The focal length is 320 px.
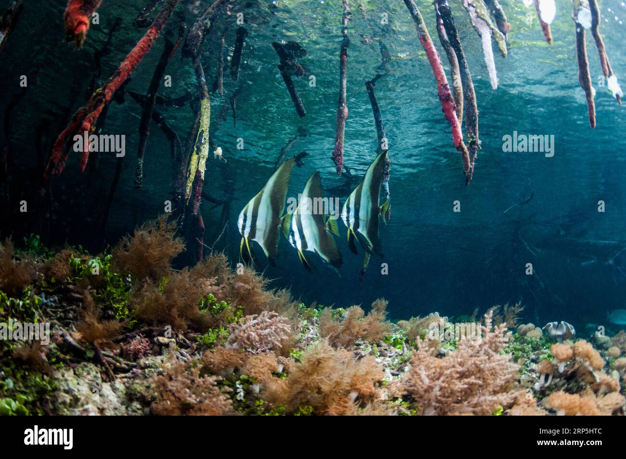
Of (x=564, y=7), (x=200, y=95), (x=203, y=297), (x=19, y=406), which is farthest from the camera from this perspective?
(x=564, y=7)

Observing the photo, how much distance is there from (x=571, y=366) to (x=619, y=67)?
13.0 m

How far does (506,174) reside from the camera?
21016 millimetres

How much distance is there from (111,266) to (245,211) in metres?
2.00

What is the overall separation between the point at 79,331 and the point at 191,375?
116 cm

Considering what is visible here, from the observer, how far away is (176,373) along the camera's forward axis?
2547mm

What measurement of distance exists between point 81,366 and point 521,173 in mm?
24530

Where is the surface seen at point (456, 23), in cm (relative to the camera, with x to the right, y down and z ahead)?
(408, -584, 914)

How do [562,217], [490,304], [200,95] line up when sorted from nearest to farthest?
[200,95] < [562,217] < [490,304]

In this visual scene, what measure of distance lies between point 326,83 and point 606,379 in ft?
37.9

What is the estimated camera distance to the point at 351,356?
131 inches

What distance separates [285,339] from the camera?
3686 mm

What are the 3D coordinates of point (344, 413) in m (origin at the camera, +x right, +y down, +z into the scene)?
(0.24, 1.41, 2.46)

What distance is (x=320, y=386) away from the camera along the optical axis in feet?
8.49

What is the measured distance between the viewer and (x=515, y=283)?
23062 mm

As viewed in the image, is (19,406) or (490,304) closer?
(19,406)

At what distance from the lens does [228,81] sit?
1208 cm

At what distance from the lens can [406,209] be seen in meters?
30.0

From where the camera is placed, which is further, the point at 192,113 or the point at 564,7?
the point at 192,113

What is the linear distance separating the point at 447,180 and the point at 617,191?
1153 cm

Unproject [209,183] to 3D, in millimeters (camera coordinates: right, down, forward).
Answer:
(-7906, -3485, 24562)

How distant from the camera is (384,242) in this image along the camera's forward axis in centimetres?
4244
